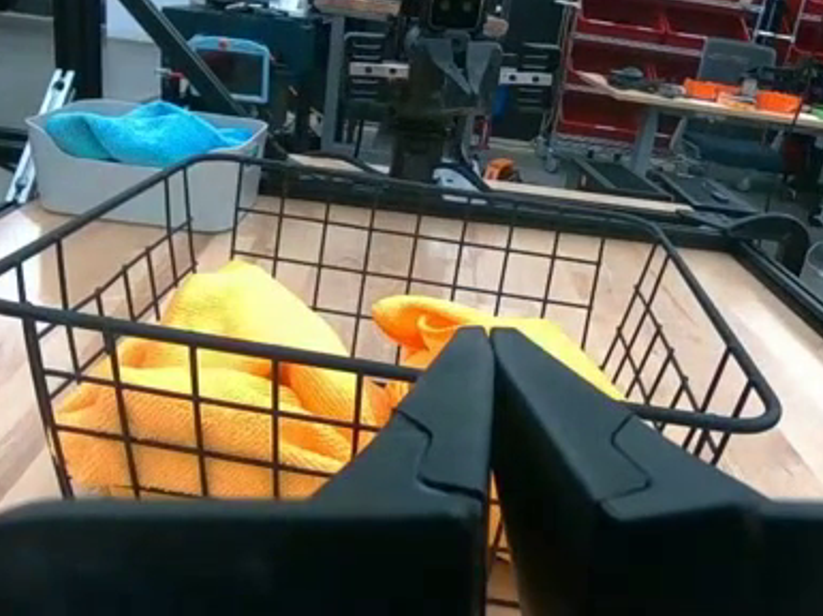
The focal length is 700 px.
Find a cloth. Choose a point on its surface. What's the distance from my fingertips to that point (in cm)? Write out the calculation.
Where the fingertips would meet: pixel (495, 352), depth ≈ 10.9 cm
Cloth: pixel (159, 133), depth ≈ 59.7 cm
Forward = object depth - fingertip depth = 59.7 - 10.9 = 48.8 cm
Right of the fingertips ≈ -24.3 cm
Down from the fingertips ≈ -10.5 cm
Straight-line distance = sqrt(forward^2 + right^2 + down^2) = sqrt(48.8^2 + (-24.3)^2 + (-10.5)^2) = 55.5 cm
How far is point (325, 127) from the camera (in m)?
2.705
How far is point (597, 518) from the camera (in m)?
0.059
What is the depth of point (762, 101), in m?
2.961
